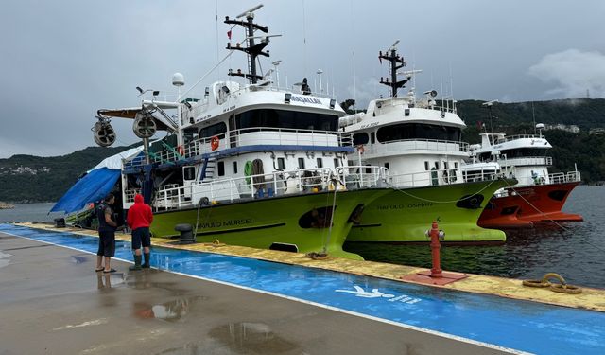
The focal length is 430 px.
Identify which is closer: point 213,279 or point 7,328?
point 7,328

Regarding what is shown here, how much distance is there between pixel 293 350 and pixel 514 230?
24.6 meters

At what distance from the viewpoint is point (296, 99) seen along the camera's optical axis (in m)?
16.0

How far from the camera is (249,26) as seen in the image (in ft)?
64.6

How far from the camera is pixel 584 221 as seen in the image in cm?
2998

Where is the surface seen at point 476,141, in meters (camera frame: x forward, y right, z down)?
(78.69, 31.77, -6.54)

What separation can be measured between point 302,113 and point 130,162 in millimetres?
9960

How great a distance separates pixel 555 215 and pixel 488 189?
1358 centimetres

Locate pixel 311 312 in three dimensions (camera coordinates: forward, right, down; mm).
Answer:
(5438, 113, 1701)

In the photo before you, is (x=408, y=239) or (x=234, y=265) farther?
(x=408, y=239)

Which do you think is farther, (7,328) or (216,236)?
(216,236)

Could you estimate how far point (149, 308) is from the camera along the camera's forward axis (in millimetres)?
5973

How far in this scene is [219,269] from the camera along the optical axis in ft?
28.5

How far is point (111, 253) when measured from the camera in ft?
28.6

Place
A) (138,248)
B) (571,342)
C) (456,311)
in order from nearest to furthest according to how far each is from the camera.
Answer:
(571,342)
(456,311)
(138,248)

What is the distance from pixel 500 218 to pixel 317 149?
52.6ft

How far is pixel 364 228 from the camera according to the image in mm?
20359

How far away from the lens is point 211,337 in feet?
15.3

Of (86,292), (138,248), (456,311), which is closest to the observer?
(456,311)

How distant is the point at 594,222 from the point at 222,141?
85.1 feet

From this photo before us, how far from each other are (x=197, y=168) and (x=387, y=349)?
44.7 ft

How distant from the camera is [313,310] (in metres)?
5.51

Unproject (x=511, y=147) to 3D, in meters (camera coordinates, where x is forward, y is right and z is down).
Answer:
(31.28, 15.16, -2.19)
